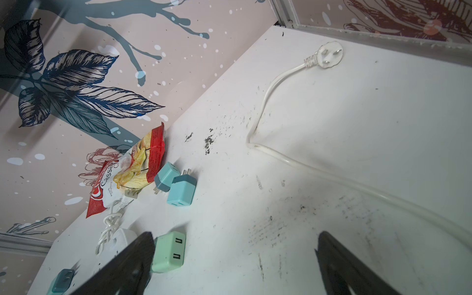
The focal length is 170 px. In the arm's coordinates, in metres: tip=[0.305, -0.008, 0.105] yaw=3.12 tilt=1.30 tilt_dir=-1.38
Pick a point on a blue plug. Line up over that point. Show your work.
Blue plug: at (184, 182)
Spot straight below the gripper: (296, 265)
Error right in the image ≈ -0.151 m
Error up in the image ≈ 0.120 m
Image right, in the arm's axes = (cos(yaw), sin(yaw)) = (cos(3.12), sin(3.12)) = (-1.000, 0.022)
Image up, in the arm's axes = (-sin(yaw), cos(yaw)) = (-0.022, -1.000)
Move = error right * image right + error up * image up = -0.151 * (-1.000, 0.022) + 0.120 * (-0.022, -1.000) = (0.148, -0.123) m
Goal = tip + move = (0.305, -0.008) + (0.148, -0.123) = (0.453, -0.131) m
Length of the move = sqrt(0.148^2 + (-0.123)^2) = 0.192 m
Lined up before moving (within 0.02 m)? 0.192 >= 0.02, so no
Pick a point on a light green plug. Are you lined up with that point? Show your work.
Light green plug: at (168, 260)
Spot straight below the gripper: (296, 265)
Error right in the image ≈ -0.157 m
Error up in the image ≈ 0.018 m
Image right, in the arm's axes = (cos(yaw), sin(yaw)) = (cos(3.12), sin(3.12)) = (-1.000, 0.022)
Image up, in the arm's axes = (-sin(yaw), cos(yaw)) = (-0.022, -1.000)
Move = error right * image right + error up * image up = -0.157 * (-1.000, 0.022) + 0.018 * (-0.022, -1.000) = (0.157, -0.021) m
Goal = tip + move = (0.305, -0.008) + (0.157, -0.021) = (0.462, -0.029) m
Length of the move = sqrt(0.157^2 + (-0.021)^2) = 0.158 m
Lined up (within 0.02 m)? 0.158 >= 0.02, so no
